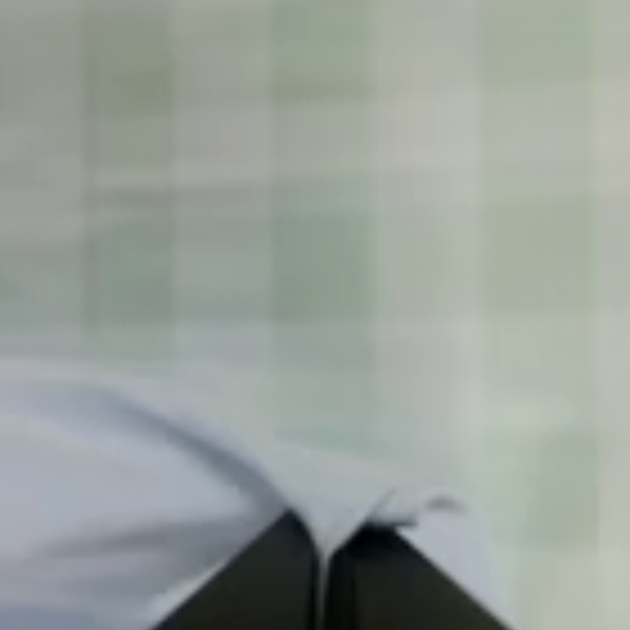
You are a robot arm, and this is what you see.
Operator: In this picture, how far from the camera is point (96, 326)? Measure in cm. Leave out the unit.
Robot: 41.0
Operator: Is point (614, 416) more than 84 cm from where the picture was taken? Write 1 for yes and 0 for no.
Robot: 0
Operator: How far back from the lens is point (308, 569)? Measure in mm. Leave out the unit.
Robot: 158
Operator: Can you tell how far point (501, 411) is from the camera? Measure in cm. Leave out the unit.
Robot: 37.0
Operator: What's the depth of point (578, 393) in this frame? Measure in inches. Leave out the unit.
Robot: 14.3
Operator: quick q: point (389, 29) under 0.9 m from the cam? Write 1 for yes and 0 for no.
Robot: 1
